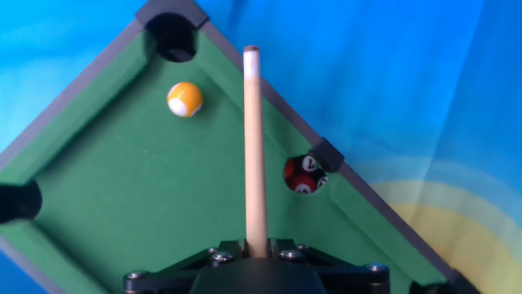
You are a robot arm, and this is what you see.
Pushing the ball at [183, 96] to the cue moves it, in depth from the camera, closer
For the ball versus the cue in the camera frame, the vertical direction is up.
